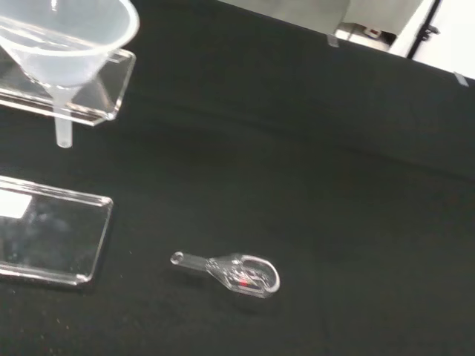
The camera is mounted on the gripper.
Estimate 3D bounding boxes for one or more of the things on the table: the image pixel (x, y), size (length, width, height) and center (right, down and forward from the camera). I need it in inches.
clear plastic scoop: [254, 276]; [4.2, 1.1, 0.9]; [-0.4, 3.5, 17.3] in

